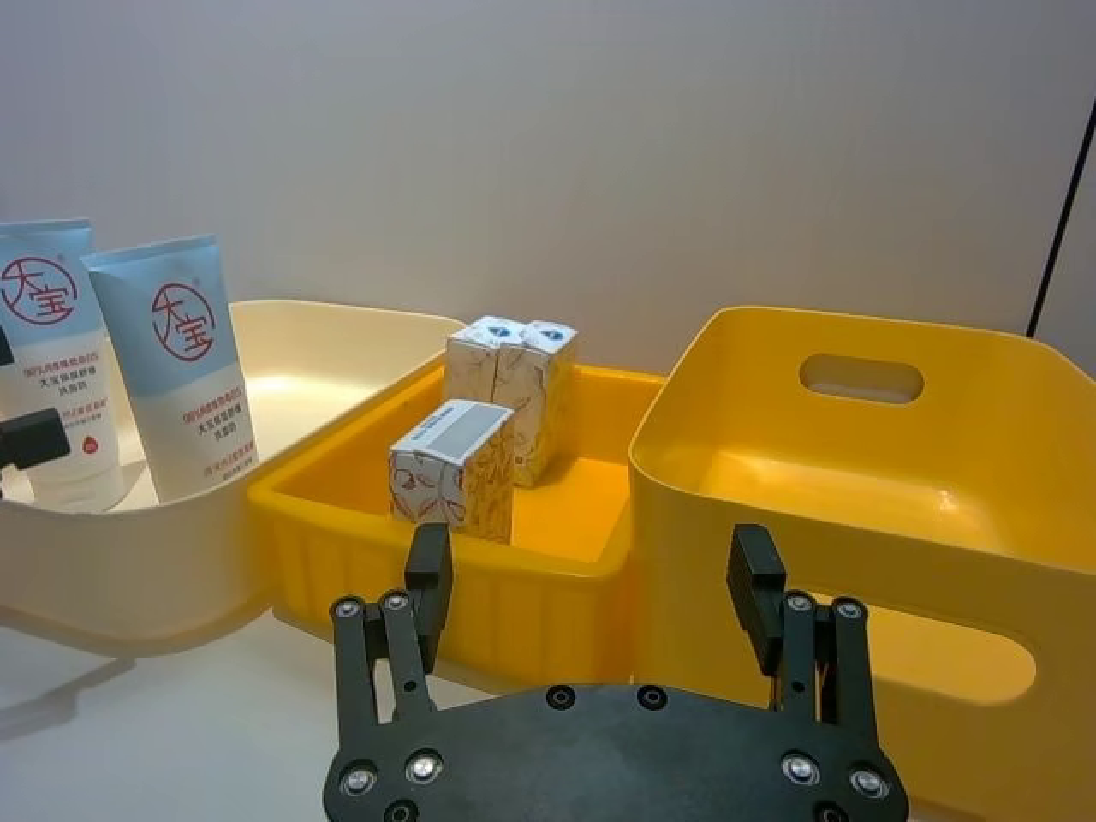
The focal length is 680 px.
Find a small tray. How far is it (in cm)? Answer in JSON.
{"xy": [538, 615], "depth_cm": 27.4}
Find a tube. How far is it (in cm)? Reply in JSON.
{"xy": [161, 291], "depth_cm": 31.0}
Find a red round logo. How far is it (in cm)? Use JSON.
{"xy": [184, 324], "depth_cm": 32.2}
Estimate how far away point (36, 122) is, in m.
0.668
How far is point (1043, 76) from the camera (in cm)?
37.9
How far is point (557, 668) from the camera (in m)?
0.288
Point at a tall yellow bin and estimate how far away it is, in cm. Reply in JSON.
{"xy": [911, 458], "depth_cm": 47.2}
